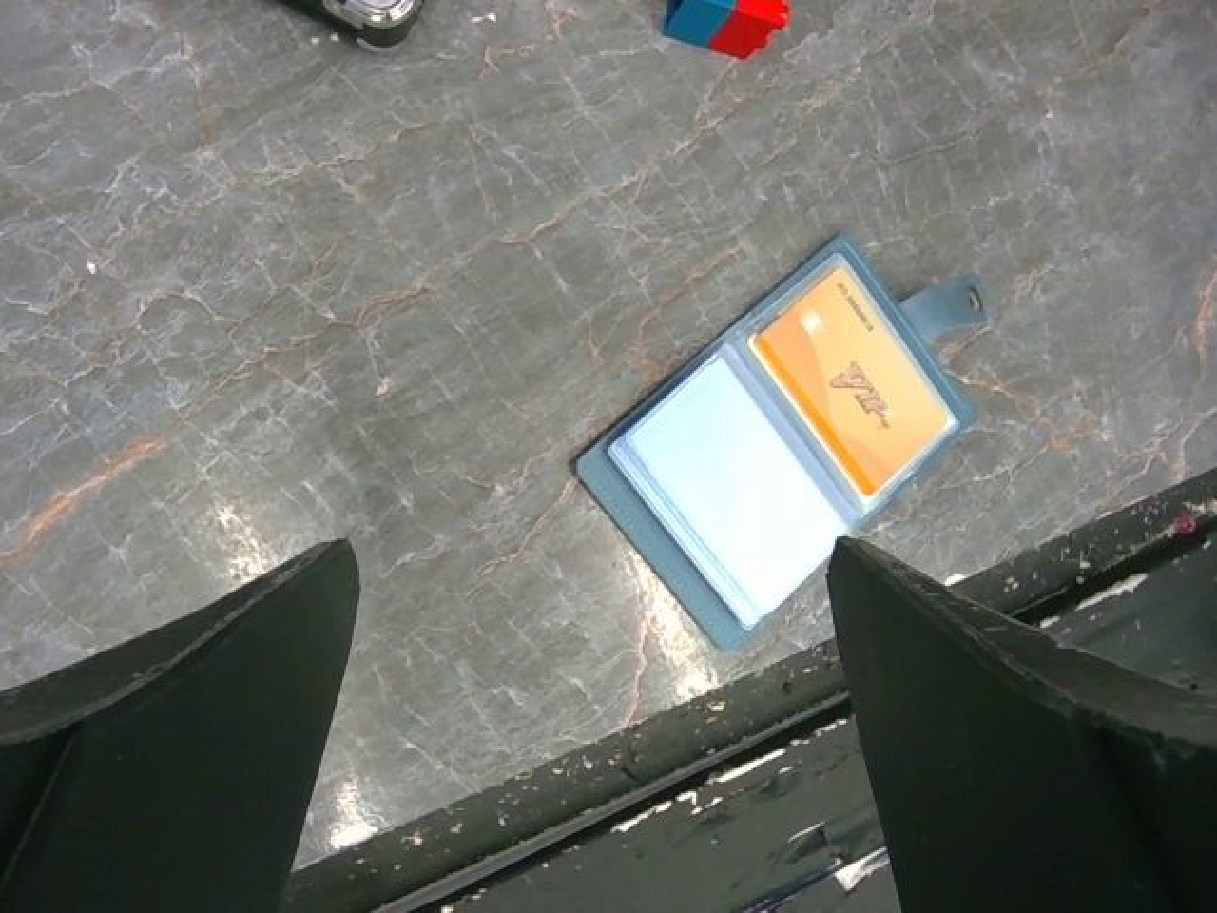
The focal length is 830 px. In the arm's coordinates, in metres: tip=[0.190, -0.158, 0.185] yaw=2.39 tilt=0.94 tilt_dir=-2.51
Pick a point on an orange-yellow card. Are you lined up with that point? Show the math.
Orange-yellow card: at (839, 360)
Where the gripper would land, going straight down: (484, 526)
Error right in the picture ≈ 0.148 m
Error up in the picture ≈ 0.069 m
Picture right, in the arm's axes = (cos(yaw), sin(yaw)) = (cos(2.39), sin(2.39)) = (-0.731, 0.683)
Picture up, in the arm's axes = (-sin(yaw), cos(yaw)) = (-0.683, -0.731)
Move = error right * picture right + error up * picture up = 0.148 * (-0.731, 0.683) + 0.069 * (-0.683, -0.731) = (-0.155, 0.051) m
New position = tip + move = (0.190, -0.158) + (-0.155, 0.051) = (0.035, -0.107) m
Distance to move = sqrt((-0.155)^2 + 0.051^2) = 0.163 m
Lined up (within 0.02 m)? 0.163 >= 0.02, so no
